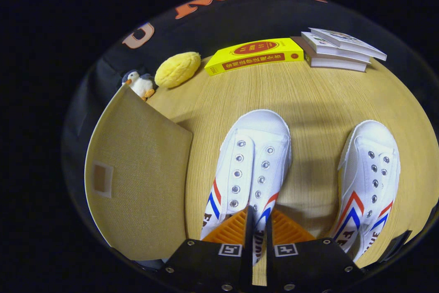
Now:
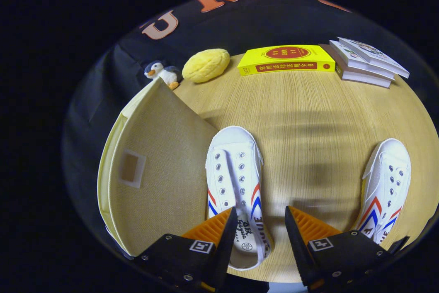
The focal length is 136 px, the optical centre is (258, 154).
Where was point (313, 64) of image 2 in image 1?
[280, 55]
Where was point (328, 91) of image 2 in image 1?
[295, 79]
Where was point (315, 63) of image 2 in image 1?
[282, 54]
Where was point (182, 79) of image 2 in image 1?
[157, 86]
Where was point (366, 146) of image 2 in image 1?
[340, 132]
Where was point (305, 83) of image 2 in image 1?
[271, 75]
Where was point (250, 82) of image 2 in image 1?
[217, 81]
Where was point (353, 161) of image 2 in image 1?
[325, 153]
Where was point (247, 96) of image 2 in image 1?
[212, 95]
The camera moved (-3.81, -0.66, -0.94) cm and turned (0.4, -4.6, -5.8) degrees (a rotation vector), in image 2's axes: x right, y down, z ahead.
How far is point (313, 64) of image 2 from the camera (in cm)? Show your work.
Same point in image 1: (280, 55)
Lens distortion: too large to triangulate
Estimated depth ≈ 24.7 cm
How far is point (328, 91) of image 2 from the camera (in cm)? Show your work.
Same point in image 1: (295, 79)
Lens distortion: too large to triangulate
Estimated depth ≈ 22.8 cm
